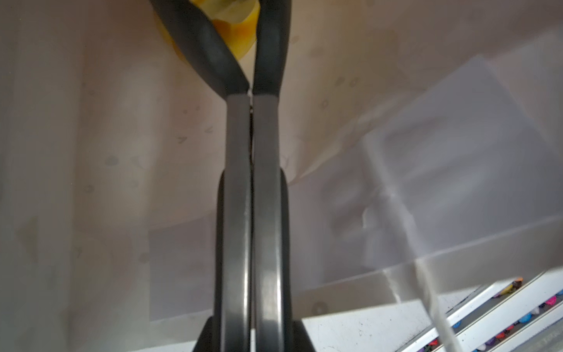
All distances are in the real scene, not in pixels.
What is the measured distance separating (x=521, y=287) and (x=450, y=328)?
0.065 m

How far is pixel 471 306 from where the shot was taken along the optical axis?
24.5 cm

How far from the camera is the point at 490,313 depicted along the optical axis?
0.247 m

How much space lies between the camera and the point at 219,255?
6.9 centimetres

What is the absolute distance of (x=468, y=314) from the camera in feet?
0.810

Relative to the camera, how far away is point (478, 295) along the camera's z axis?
24.3cm

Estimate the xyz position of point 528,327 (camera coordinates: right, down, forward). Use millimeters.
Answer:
(213, 123, 248)

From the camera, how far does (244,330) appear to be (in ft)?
0.210

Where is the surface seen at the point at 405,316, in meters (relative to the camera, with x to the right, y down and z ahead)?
(0.110, 0.118, 0.244)

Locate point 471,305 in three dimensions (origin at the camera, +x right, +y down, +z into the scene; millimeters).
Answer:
(164, 106, 245)

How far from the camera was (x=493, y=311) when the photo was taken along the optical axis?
0.808 feet

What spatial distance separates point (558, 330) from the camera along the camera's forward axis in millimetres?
245

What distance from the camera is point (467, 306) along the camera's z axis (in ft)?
0.804

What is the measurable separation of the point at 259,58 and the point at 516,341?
32.0 centimetres
